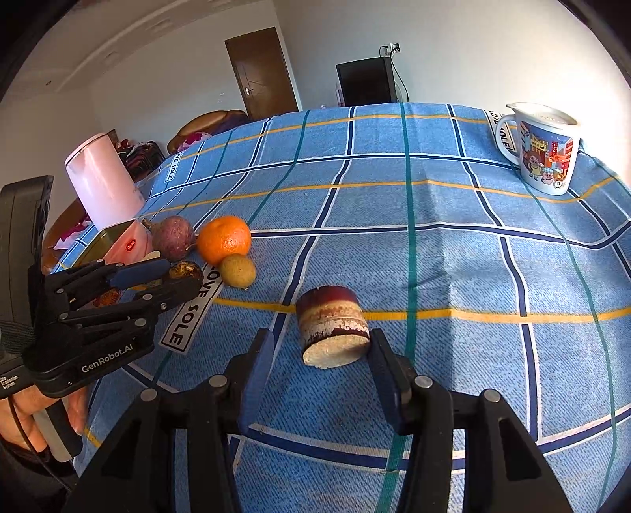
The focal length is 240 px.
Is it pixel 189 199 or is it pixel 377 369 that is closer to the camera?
pixel 377 369

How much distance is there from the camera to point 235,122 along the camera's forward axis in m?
2.906

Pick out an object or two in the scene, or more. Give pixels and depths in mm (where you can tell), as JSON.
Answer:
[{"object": "pink jug", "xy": [105, 182]}, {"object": "mug", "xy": [546, 152]}, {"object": "short cylinder", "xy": [333, 326], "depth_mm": 103}]

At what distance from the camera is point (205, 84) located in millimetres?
2775

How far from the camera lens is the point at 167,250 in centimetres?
19.9

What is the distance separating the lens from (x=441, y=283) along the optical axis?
0.135 metres

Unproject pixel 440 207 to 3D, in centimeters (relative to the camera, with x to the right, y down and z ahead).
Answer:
(10.6, -5.6, 18.7)

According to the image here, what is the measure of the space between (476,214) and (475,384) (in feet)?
0.482

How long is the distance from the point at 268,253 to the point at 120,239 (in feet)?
0.625

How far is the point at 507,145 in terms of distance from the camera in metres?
0.220

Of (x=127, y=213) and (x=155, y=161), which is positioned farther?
(x=155, y=161)

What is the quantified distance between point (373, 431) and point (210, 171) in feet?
1.463

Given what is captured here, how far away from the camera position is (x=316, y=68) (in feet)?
7.470

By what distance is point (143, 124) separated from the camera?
271.9 centimetres

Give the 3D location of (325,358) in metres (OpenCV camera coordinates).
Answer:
(0.004, 0.041, 0.109)

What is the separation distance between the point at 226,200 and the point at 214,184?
88 mm

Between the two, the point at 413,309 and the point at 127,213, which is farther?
the point at 127,213

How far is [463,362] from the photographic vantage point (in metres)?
0.100
